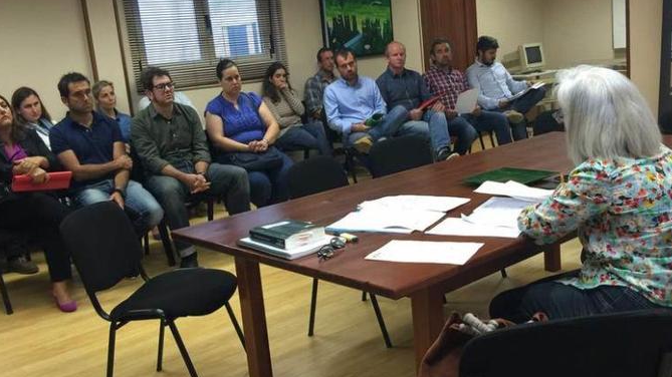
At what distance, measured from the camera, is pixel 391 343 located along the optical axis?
10.1ft

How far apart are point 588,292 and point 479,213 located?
19.5 inches

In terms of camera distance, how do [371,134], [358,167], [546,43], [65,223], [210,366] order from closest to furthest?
[65,223]
[210,366]
[371,134]
[358,167]
[546,43]

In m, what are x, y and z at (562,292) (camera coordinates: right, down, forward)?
(0.63, 0.29, 1.99)

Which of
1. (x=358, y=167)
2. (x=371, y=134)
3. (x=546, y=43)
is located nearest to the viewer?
(x=371, y=134)

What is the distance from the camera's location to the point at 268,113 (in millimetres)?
5204

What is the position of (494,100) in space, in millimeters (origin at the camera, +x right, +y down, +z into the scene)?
(1534, -849, 6952)

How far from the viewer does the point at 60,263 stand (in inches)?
161

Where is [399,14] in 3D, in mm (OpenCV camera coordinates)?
(680, -1864, 7783)

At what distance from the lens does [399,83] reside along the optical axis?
249 inches

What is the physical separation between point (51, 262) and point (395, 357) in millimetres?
2147

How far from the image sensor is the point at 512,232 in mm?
2078

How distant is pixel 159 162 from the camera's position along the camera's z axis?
4527 millimetres

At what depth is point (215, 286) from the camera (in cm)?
270

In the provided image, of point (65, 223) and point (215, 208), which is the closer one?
point (65, 223)

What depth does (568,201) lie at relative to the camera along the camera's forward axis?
5.96ft

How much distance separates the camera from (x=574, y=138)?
74.1 inches

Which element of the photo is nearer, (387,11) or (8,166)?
(8,166)

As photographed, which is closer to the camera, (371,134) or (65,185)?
(65,185)

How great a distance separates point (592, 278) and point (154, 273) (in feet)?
10.2

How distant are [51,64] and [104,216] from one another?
133 inches

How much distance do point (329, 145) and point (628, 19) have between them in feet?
8.67

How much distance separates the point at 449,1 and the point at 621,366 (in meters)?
7.47
